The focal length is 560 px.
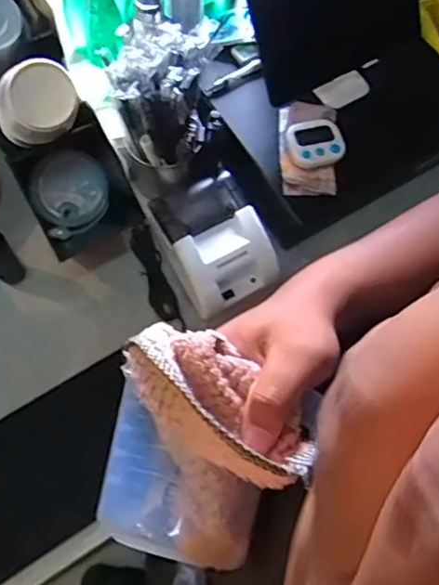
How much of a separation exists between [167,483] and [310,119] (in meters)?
0.516

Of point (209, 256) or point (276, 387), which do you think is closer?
point (276, 387)

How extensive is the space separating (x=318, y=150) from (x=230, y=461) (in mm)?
480

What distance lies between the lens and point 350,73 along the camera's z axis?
0.726m

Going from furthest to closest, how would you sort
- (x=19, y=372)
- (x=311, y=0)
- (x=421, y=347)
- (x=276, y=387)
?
(x=19, y=372)
(x=311, y=0)
(x=276, y=387)
(x=421, y=347)

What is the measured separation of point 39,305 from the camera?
711 millimetres

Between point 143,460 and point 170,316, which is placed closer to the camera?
point 143,460

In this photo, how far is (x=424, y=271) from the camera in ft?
1.391

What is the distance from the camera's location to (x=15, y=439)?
0.693 meters

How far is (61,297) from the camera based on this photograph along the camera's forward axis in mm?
714

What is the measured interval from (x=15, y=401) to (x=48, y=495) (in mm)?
114

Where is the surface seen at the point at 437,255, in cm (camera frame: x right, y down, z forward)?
(16.0, -2.9, 42.4)

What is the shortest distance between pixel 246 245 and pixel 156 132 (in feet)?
0.574

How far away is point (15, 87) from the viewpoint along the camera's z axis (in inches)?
17.00

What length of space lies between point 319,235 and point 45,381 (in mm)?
406

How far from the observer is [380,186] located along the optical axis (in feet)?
2.717

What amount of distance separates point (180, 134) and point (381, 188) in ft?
1.125

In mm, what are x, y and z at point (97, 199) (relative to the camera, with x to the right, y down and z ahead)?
(-141, -108, 633)

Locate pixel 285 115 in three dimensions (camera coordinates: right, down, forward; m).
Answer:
(0.086, -0.231, 0.714)

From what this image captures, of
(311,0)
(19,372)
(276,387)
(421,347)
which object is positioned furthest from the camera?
(19,372)

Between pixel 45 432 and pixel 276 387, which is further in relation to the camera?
pixel 45 432

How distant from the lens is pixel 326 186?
678 mm

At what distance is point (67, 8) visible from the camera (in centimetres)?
75.4
